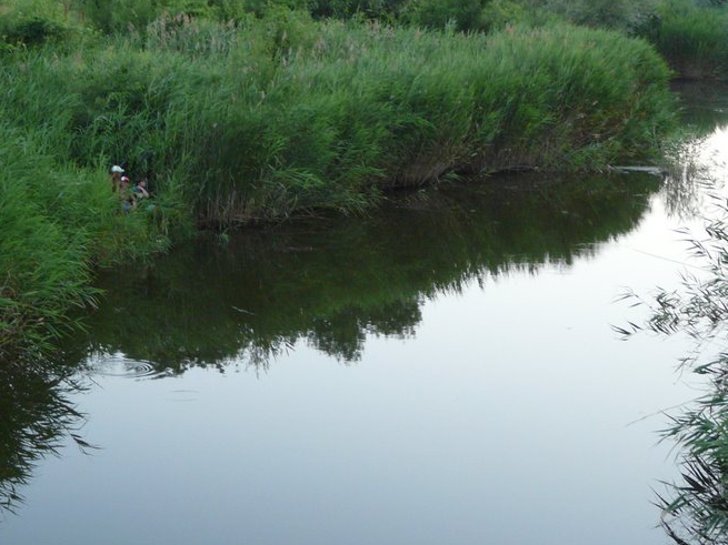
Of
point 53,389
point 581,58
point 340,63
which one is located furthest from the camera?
point 581,58

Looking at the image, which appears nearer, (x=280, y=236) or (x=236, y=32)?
(x=280, y=236)

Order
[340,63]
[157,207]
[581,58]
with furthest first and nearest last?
[581,58]
[340,63]
[157,207]

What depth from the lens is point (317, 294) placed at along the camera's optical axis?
28.0 ft

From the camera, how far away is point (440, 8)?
18079 millimetres

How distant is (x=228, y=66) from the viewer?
10.6 metres

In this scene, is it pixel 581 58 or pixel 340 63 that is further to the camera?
pixel 581 58

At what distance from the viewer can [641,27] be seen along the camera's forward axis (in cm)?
2575

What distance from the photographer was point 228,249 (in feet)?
31.3

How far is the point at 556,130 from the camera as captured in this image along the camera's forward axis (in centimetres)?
1384

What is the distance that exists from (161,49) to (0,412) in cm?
627

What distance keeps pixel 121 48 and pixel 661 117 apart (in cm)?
785

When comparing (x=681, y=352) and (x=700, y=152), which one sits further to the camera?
(x=700, y=152)

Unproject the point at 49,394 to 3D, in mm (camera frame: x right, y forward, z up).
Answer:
(-1667, 6349, -648)

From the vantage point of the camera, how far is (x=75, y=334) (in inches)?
287

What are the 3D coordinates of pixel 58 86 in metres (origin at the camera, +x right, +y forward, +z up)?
(-2.46, 9.59, 1.50)

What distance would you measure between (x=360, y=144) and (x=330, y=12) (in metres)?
8.35

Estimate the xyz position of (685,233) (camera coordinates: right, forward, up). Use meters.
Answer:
(2.89, 10.66, 0.35)

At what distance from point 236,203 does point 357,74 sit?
2.23 m

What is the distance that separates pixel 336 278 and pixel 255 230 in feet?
4.73

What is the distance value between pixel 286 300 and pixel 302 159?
2.35 meters

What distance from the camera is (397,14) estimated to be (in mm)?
19195

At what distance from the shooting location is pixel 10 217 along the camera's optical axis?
21.4 feet
